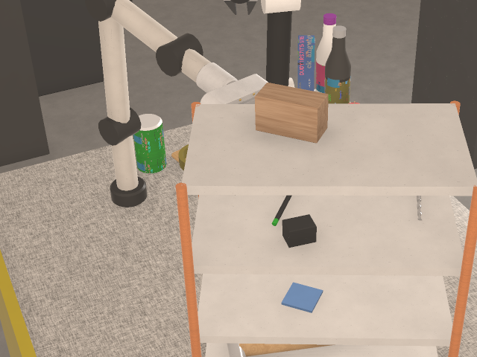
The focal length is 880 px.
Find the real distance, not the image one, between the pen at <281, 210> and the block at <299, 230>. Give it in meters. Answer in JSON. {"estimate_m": 0.08}
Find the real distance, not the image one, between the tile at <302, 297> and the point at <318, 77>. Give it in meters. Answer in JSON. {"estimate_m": 0.86}
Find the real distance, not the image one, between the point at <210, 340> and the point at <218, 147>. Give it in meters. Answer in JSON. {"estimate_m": 0.30}
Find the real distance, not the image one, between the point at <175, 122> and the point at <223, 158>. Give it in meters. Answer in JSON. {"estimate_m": 2.23}
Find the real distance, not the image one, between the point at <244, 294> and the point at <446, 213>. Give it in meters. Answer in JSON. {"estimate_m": 0.34}
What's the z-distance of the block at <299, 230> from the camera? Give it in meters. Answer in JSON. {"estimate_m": 1.25}
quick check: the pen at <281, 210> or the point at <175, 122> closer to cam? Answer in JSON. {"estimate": "pen at <281, 210>"}
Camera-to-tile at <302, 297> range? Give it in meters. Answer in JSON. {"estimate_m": 1.38}
